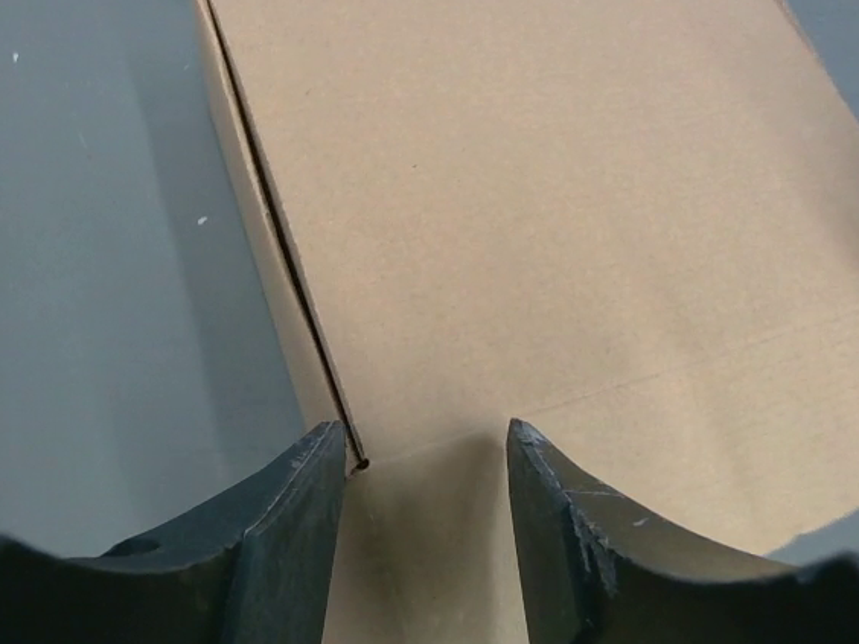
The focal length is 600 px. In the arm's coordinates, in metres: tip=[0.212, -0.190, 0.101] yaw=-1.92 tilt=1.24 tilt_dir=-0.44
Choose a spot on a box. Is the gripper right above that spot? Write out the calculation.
Box: pixel (599, 218)
Going straight down, the gripper lands at: (414, 445)
Offset right in the picture: about 0.061 m
Offset up in the picture: about 0.078 m
Picture right, in the arm's axes = (cos(yaw), sin(yaw)) = (cos(-1.92), sin(-1.92)) = (-0.342, -0.940)
Picture up, in the arm's axes = (-sin(yaw), cos(yaw)) = (0.940, -0.342)
Move = offset right * picture right + offset up * picture up = 0.061 * (-0.342, -0.940) + 0.078 * (0.940, -0.342) = (0.052, -0.084) m
Target = tip + move = (0.212, -0.190) + (0.052, -0.084) = (0.264, -0.274) m
Distance to move = sqrt(0.052^2 + (-0.084)^2) = 0.099 m
Lined up (within 0.02 m)? 0.099 >= 0.02, so no
